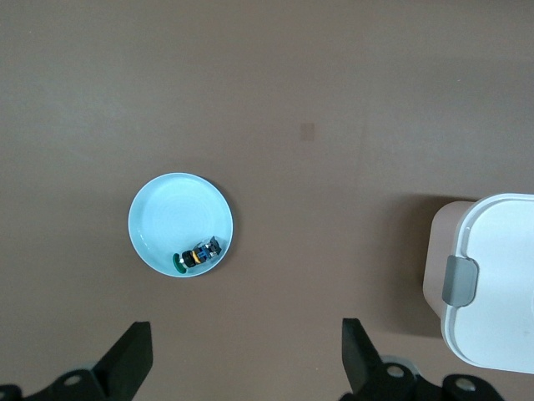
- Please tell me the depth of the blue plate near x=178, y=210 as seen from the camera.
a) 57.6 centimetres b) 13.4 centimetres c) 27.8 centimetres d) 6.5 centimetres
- a
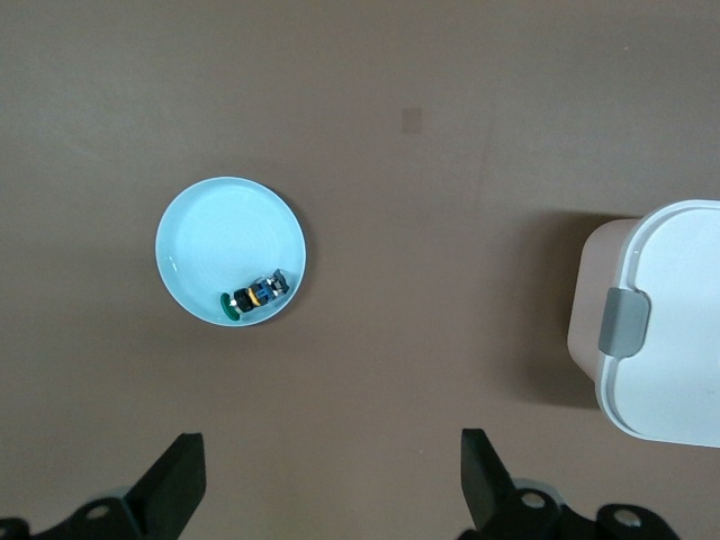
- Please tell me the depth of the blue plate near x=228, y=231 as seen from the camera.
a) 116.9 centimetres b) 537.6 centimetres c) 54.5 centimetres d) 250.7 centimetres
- c
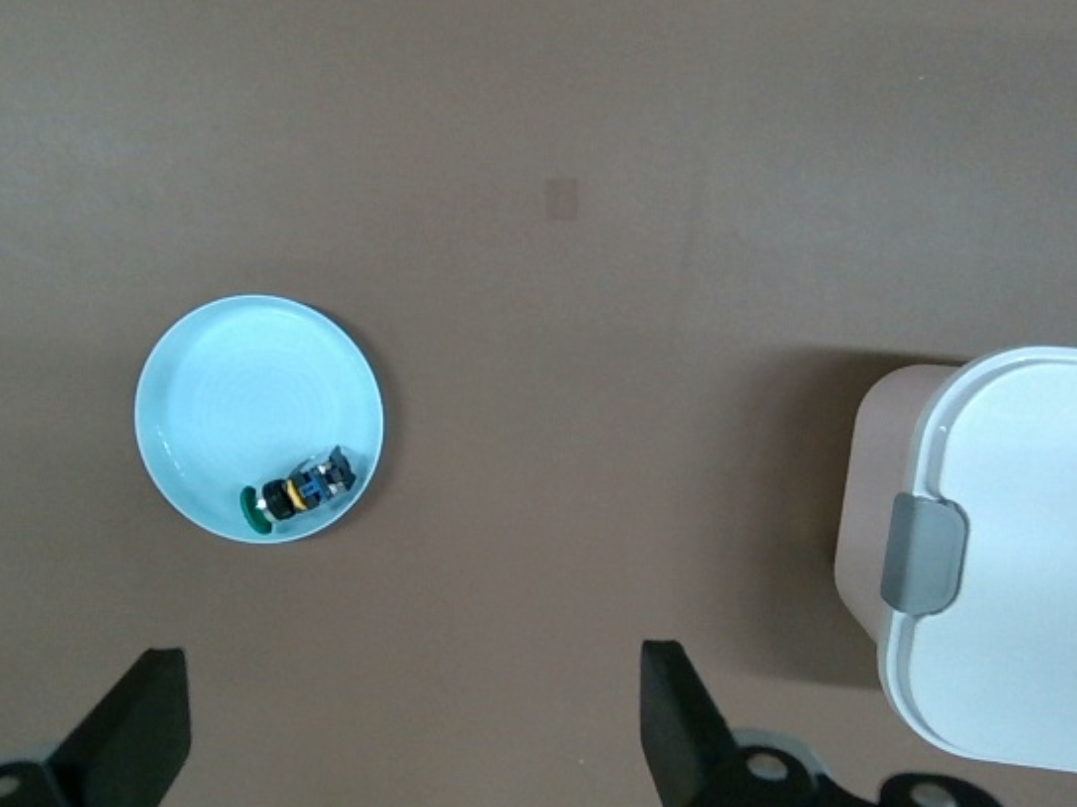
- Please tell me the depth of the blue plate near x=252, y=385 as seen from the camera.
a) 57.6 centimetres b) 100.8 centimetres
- a
